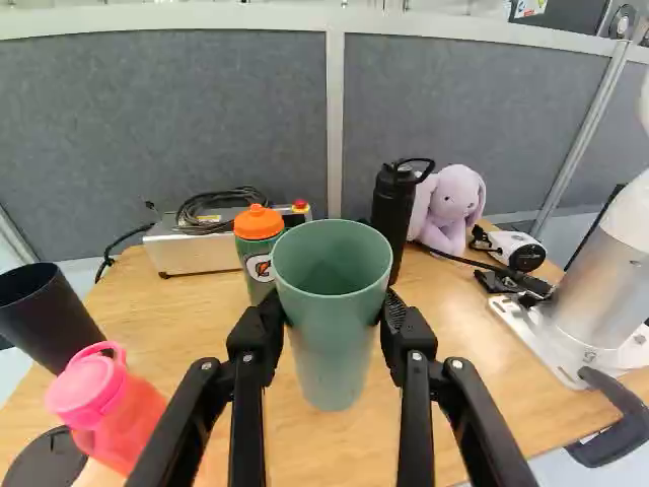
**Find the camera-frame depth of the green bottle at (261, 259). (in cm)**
33.9 cm

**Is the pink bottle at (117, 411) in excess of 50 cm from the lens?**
No

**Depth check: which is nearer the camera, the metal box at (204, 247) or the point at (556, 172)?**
The metal box at (204, 247)

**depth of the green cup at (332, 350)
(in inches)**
6.2 in

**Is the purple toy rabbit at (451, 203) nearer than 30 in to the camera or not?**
Yes

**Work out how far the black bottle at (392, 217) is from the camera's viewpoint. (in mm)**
422 mm

